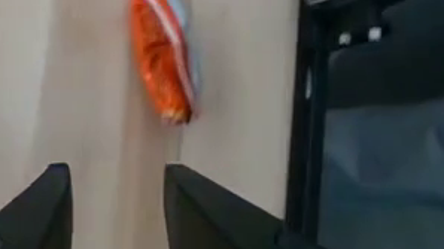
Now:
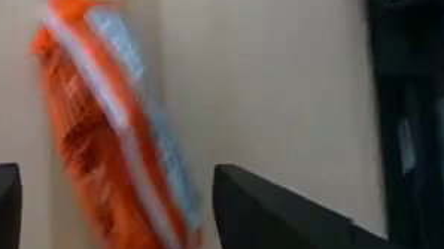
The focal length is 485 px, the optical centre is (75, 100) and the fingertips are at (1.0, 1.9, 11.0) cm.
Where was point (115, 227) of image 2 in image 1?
[165, 92]
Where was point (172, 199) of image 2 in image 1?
[192, 82]
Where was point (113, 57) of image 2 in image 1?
[173, 13]
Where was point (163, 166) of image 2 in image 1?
[190, 66]
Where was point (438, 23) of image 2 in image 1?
[339, 19]
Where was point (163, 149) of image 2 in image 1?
[191, 58]
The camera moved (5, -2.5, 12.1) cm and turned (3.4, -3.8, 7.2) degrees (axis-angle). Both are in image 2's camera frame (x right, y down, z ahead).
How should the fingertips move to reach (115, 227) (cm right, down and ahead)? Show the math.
In image 1: (165, 92)
Lens distortion: small
Without the rotation = (165, 92) rotated by (-3.4, 3.8, -7.2) degrees = (199, 107)
Disparity in y = 107 − 227 = -120 px
Pixels from centre = 107 − 100 = 7 px
Depth = (focal length × move down − pixels from centre × move ahead) ÷ disparity = (485 × (-2.5) − 7 × 12.1) ÷ (-120) = (-1212.5 − 84.7) ÷ (-120) = -1297.2 ÷ (-120) = 10.8 cm
Right of the camera = (x − centre x) × depth ÷ focal length = (115 − 75) × 10.8 ÷ 485 = 0.9 cm
Down from the camera = (y − centre y) × depth ÷ focal length = (227 − 100) × 10.8 ÷ 485 = 2.8 cm
Offset = (right, down, depth) − fingertips = (0.9, 2.8, 10.8) − (1.0, 1.9, 11.0) = (-0.1, 0.9, -0.2) cm
Between the fingers? yes
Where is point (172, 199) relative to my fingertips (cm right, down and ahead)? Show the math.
In image 1: (192, 82)
Lens distortion: small
Without the rotation = (192, 82) rotated by (-3.4, 3.8, -7.2) degrees = (225, 94)
Disparity in y = 94 − 199 = -105 px
Pixels from centre = 94 − 100 = -6 px
Depth = (focal length × move down − pixels from centre × move ahead) ÷ disparity = (485 × (-2.5) − (-6) × 12.1) ÷ (-105) = (-1212.5 − (-72.6)) ÷ (-105) = -1139.9 ÷ (-105) = 10.9 cm
Right of the camera = (x − centre x) × depth ÷ focal length = (172 − 75) × 10.9 ÷ 485 = 2.2 cm
Down from the camera = (y − centre y) × depth ÷ focal length = (199 − 100) × 10.9 ÷ 485 = 2.2 cm
Offset = (right, down, depth) − fingertips = (2.2, 2.2, 10.9) − (1.0, 1.9, 11.0) = (1.2, 0.3, -0.1) cm
Between the fingers? yes
